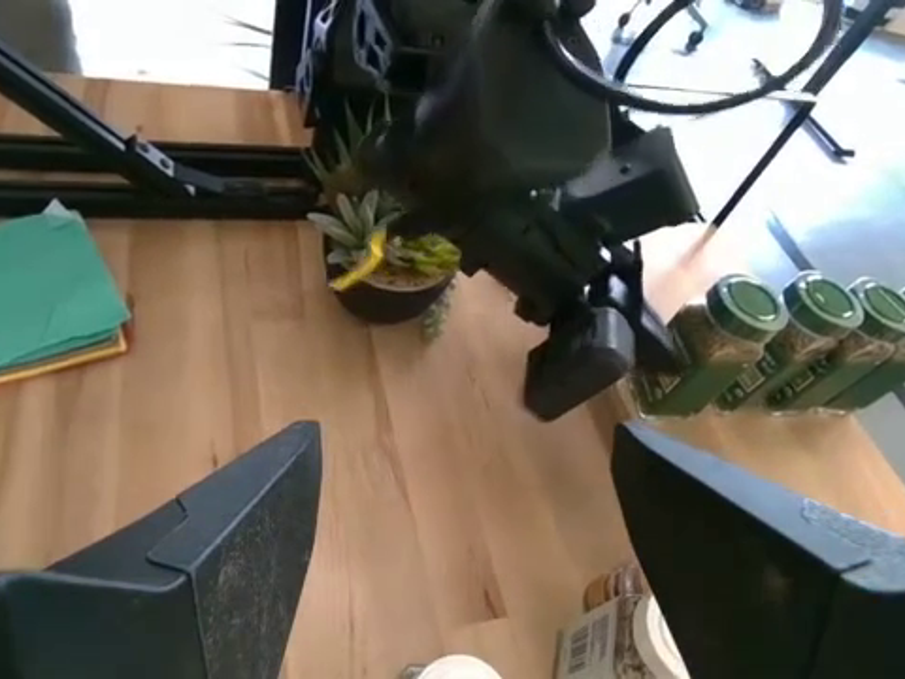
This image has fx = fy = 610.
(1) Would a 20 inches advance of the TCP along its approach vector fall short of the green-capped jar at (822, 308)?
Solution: no
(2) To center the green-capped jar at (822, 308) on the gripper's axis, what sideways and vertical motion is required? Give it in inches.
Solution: Shift 9.3 inches right and 2.1 inches down.
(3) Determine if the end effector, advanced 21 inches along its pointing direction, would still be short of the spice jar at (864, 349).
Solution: no
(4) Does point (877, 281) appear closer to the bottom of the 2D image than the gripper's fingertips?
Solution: No.
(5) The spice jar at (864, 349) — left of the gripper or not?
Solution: no
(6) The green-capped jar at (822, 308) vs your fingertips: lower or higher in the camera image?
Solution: The green-capped jar at (822, 308) is higher in the camera image.
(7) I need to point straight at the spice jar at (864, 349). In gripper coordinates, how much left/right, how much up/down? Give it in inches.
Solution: Shift 10.7 inches right and 3.3 inches down.
